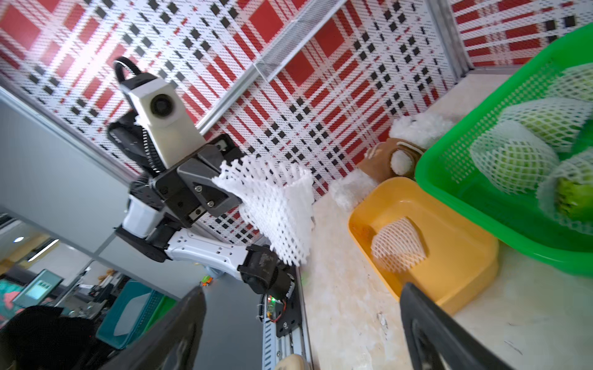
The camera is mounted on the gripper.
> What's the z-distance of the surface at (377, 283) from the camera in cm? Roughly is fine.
40
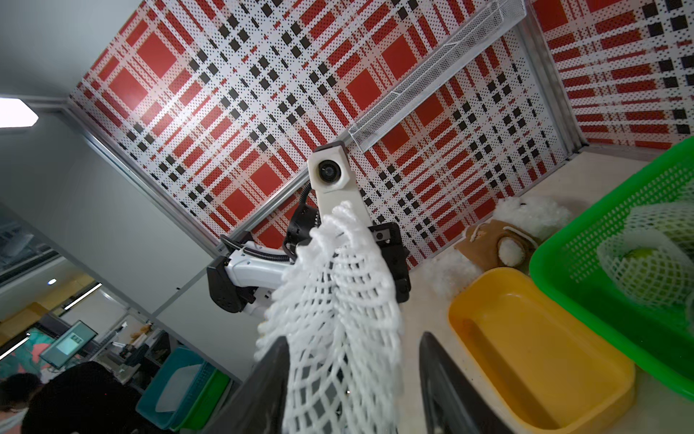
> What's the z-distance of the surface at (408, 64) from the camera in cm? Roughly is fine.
63
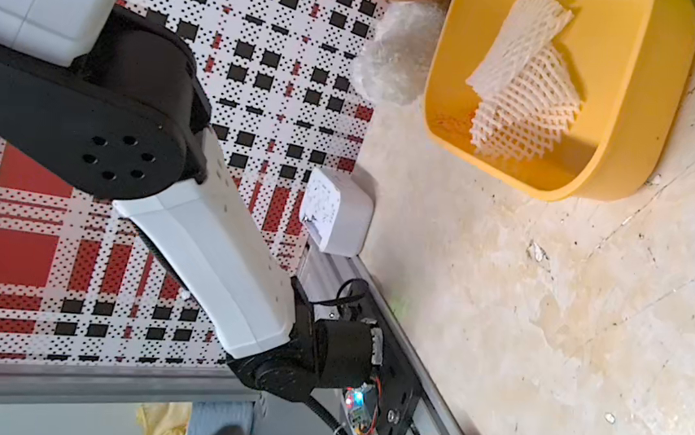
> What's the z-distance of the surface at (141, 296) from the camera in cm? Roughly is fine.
88
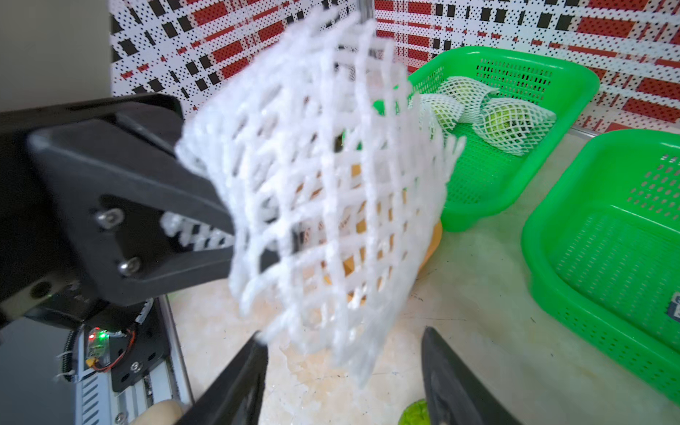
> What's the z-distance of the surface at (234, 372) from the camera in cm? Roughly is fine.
7
